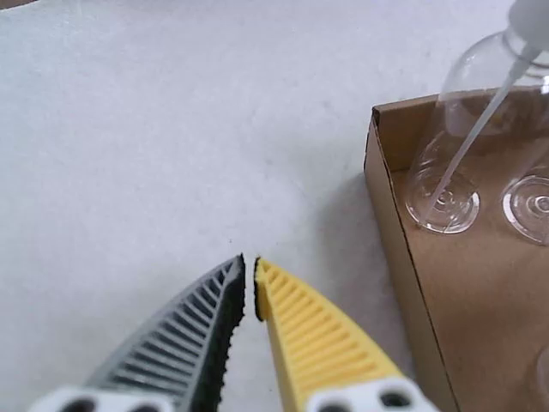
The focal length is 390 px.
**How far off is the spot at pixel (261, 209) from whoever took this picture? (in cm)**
About 19.3cm.

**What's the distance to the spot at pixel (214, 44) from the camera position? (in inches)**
About 9.4in.

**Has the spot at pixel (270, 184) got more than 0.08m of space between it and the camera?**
Yes.

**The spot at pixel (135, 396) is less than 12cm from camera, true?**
Yes.

